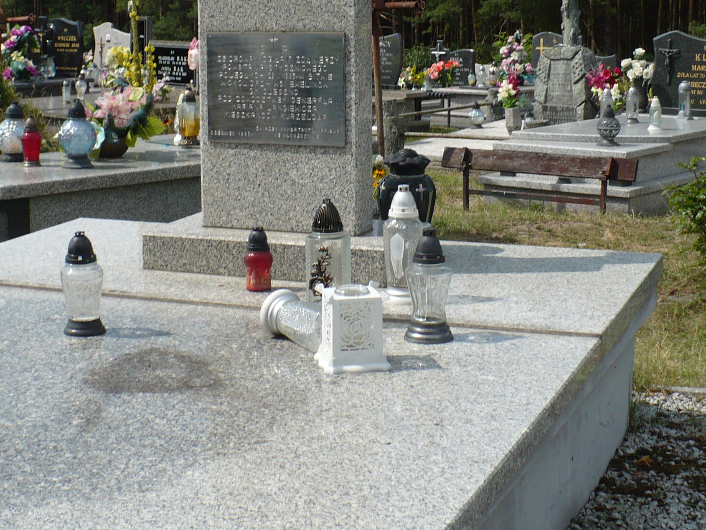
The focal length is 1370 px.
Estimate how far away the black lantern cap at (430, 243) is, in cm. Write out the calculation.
Edges: (429, 226), (429, 265)
Actual size ≈ 9.5 cm
Apparent size = 265 - 226 = 39 px
Distance = focal length * actual size / apparent size = 1370 * 9.5 / 39 = 333.7 cm
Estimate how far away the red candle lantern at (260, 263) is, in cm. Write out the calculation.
Edges: (258, 226), (258, 292)
Actual size ≈ 20.3 cm
Apparent size = 292 - 226 = 66 px
Distance = focal length * actual size / apparent size = 1370 * 20.3 / 66 = 421.4 cm
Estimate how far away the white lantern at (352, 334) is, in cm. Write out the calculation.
Edges: (352, 284), (352, 371)
Actual size ≈ 20.2 cm
Apparent size = 371 - 284 = 87 px
Distance = focal length * actual size / apparent size = 1370 * 20.2 / 87 = 318.1 cm
